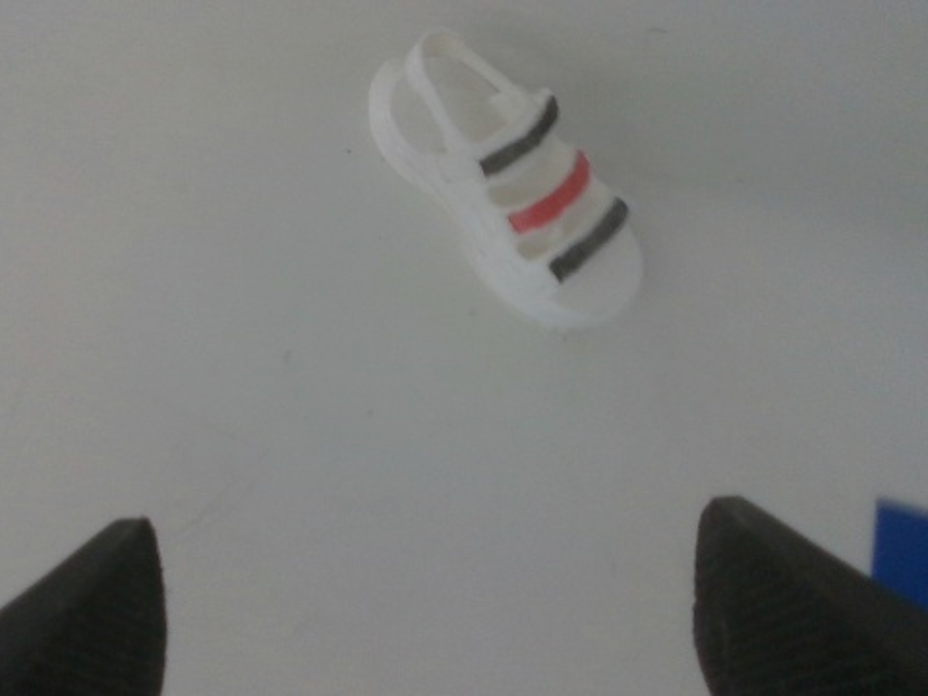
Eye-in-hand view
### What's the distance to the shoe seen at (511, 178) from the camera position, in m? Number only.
0.311

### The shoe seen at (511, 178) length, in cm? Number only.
12.6

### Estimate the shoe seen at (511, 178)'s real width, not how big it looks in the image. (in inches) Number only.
2.0

